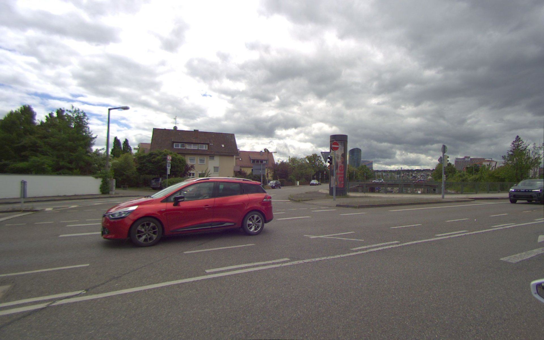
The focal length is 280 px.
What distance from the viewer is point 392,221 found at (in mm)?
9533

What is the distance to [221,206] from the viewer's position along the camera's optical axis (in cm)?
690

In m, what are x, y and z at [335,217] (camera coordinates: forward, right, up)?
(10.58, 2.33, -1.64)

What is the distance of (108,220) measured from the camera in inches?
370

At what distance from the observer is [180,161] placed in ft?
121

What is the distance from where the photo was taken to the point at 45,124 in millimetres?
26838

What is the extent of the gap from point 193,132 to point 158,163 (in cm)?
2261

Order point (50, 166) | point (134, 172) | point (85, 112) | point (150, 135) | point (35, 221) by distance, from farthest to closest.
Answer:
1. point (150, 135)
2. point (134, 172)
3. point (85, 112)
4. point (50, 166)
5. point (35, 221)

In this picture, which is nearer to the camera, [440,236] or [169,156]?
[440,236]

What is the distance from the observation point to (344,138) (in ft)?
74.4

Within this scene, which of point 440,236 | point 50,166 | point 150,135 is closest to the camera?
point 440,236

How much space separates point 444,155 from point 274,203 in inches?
726

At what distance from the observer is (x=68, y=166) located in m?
27.4

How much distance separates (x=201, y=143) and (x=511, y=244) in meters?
52.6

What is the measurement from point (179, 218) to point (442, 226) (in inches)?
298

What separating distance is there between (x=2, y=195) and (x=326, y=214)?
21.4 m

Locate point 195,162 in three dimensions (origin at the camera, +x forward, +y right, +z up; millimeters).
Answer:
(53586, -15204, 1834)

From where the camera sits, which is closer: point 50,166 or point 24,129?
point 50,166

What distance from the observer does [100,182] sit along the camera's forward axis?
24823 mm

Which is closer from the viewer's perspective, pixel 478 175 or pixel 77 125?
pixel 77 125

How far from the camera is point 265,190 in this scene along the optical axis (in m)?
7.69

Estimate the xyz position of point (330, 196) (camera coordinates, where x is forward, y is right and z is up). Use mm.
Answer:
(21093, 4279, -1760)

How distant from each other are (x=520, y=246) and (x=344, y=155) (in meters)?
17.0
